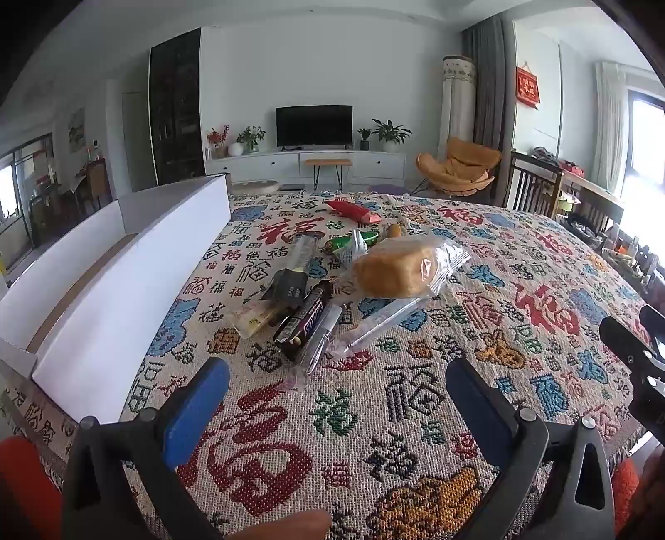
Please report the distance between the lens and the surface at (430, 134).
Approx. 251.3 cm.
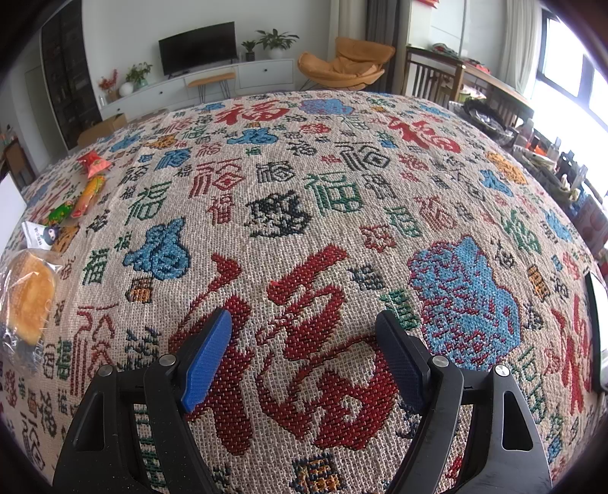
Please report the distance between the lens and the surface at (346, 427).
Approx. 8.5 cm.
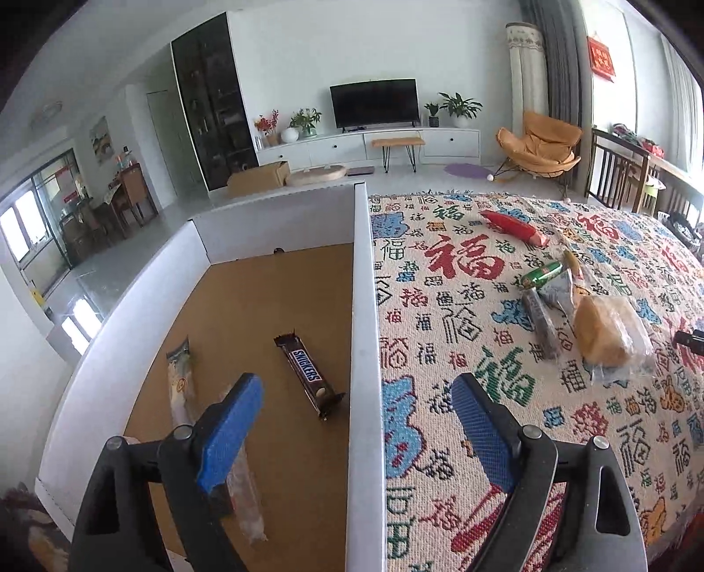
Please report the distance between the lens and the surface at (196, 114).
Approx. 217.0 cm.
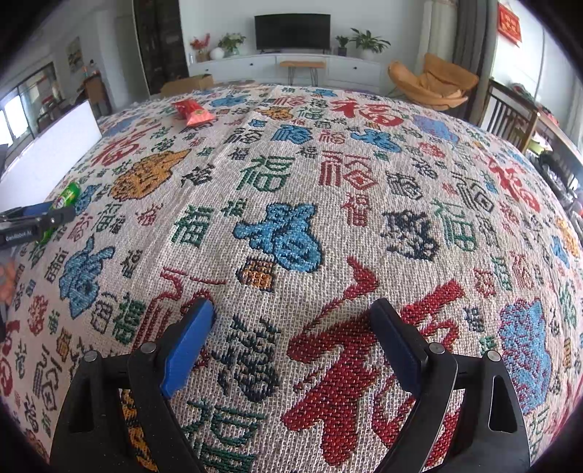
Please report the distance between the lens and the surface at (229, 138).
Approx. 23.6 cm.
